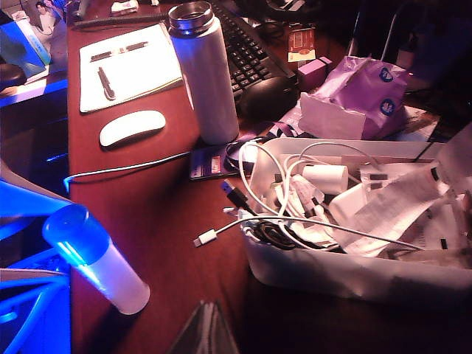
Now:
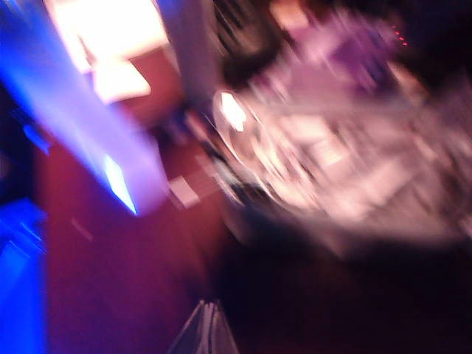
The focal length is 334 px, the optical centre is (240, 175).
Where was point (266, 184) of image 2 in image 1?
[281, 219]
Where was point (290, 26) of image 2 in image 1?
[303, 67]
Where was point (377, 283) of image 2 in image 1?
[398, 325]
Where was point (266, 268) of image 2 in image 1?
[282, 306]
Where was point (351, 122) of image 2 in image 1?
[365, 158]
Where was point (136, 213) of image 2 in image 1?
hidden
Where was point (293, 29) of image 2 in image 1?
[307, 69]
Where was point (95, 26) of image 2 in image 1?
[117, 67]
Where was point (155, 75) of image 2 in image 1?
[173, 112]
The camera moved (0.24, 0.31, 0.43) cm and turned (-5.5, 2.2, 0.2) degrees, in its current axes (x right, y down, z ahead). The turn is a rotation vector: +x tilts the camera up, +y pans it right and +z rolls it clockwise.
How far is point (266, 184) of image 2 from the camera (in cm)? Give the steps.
Match in image 1: (281, 219)
Lens distortion: small
Without the rotation = (281, 219) rotated by (5.5, -2.2, -0.2) degrees = (268, 186)
Parallax in x = 268 - 266 = 2 px, too small to triangulate
Estimated depth ≈ 30.2 cm
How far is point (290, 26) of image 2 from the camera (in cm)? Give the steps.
Match in image 1: (303, 67)
Lens distortion: small
Without the rotation = (303, 67) rotated by (5.5, -2.2, -0.2) degrees = (291, 31)
Parallax in y = 31 - 26 = 5 px, too small to triangulate
Estimated depth ≈ 55.2 cm
